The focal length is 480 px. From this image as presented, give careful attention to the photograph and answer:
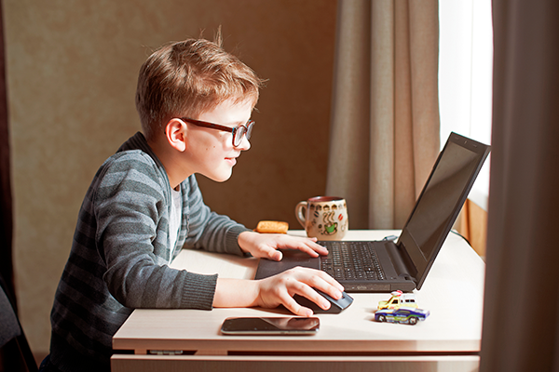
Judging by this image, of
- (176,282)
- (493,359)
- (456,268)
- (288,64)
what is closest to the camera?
(493,359)

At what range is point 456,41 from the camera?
4.25ft

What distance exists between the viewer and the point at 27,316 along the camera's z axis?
228 centimetres

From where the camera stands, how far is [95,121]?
82.8 inches

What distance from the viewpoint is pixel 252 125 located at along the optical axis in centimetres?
103

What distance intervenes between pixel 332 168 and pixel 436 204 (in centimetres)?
63

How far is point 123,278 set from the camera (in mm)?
785

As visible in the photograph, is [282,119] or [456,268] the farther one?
[282,119]

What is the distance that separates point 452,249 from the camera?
3.62 feet

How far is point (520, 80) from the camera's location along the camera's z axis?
1.56ft

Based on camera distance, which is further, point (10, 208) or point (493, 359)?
point (10, 208)

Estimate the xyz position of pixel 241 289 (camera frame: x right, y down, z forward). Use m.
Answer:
(-0.06, 0.18, 0.81)

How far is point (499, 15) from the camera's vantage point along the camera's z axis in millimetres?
500

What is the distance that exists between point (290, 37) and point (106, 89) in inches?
32.4

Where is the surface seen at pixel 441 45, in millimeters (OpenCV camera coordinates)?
(440, -384, 1303)

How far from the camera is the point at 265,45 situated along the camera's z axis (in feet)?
6.51

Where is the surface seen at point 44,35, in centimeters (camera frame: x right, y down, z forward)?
(-101, -65, 206)

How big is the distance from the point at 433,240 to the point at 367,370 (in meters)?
0.30

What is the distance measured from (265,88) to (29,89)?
3.44 ft

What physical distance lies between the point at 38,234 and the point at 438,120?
184 centimetres

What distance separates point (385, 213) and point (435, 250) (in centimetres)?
58

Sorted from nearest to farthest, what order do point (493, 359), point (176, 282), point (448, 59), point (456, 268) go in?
1. point (493, 359)
2. point (176, 282)
3. point (456, 268)
4. point (448, 59)

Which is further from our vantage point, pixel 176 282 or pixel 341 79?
pixel 341 79
